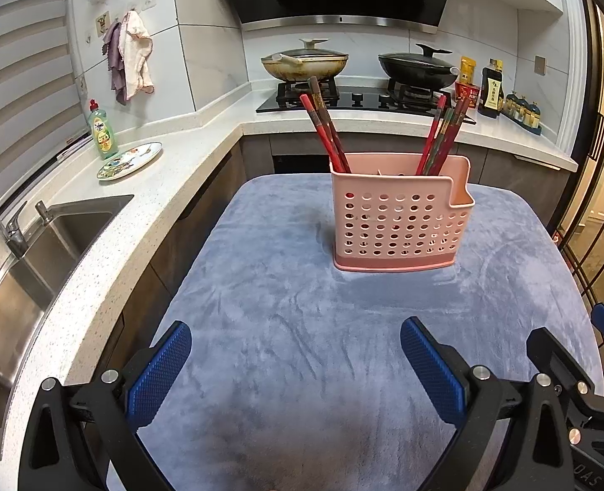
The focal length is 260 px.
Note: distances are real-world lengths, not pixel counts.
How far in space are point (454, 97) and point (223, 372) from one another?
1376 millimetres

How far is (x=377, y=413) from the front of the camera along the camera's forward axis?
21.1cm

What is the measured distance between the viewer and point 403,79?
74.1cm

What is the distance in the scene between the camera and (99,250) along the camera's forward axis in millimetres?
316

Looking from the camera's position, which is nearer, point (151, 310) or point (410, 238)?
point (410, 238)

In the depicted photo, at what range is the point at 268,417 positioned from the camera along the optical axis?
0.218 m

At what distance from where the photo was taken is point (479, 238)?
36.7 centimetres

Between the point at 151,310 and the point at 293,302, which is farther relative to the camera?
the point at 151,310

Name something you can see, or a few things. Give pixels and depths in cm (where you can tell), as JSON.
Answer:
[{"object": "dish-soap bottle", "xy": [103, 134], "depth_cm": 60.8}, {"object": "steel sink", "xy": [21, 274]}, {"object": "patterned plate", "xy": [130, 166], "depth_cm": 52.6}, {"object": "pink perforated utensil basket", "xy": [402, 220], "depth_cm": 28.6}, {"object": "table", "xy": [293, 308], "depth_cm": 31.5}]

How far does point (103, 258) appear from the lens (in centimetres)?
30.3

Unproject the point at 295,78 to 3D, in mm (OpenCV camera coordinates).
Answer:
(-19, -575, 754)

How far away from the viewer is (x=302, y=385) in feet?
0.796

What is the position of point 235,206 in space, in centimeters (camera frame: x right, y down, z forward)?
(-13.1, -7.7, 49.0)

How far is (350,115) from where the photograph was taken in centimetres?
67.1

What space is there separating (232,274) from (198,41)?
0.772 meters

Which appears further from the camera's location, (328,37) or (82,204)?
(328,37)

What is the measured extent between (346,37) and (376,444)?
1350 millimetres

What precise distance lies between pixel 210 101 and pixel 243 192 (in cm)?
48.5
